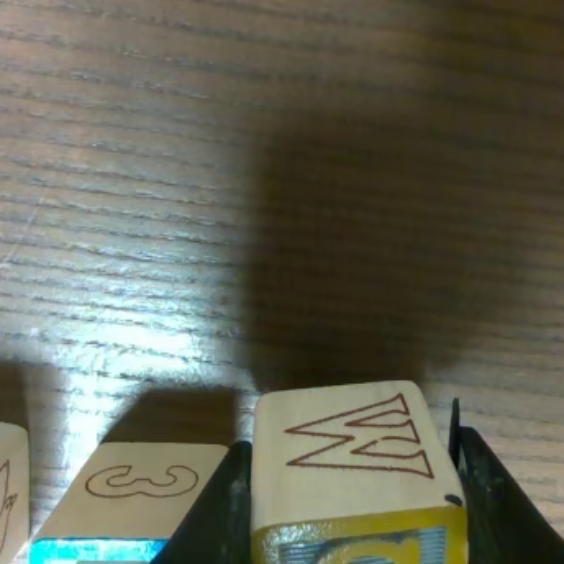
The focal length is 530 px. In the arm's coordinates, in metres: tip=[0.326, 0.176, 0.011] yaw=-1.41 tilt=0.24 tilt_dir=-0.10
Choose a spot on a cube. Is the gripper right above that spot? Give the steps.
Cube: at (358, 505)
Going straight down, the gripper lands at: (339, 487)
Gap right in the image ≈ 0.001 m
Gap up in the image ≈ 0.009 m (measured parallel to the ground, though from here the point appears below the landing spot)
Image right, in the arm's axes = (cos(yaw), sin(yaw)) = (cos(-1.41), sin(-1.41)) = (0.160, -0.987)
Image up, in the arm's axes = (-sin(yaw), cos(yaw)) = (0.987, 0.160)
Move = gap right × image right + gap up × image up = 0.001 × (0.160, -0.987) + 0.009 × (0.987, 0.160) = (0.009, 0.000) m
New position = tip + move = (0.326, 0.176) + (0.009, 0.000) = (0.335, 0.176) m
Distance to move = √(0.009² + 0.000²) = 0.009 m
Lined up (within 0.02 m)? 0.009 < 0.02, so yes
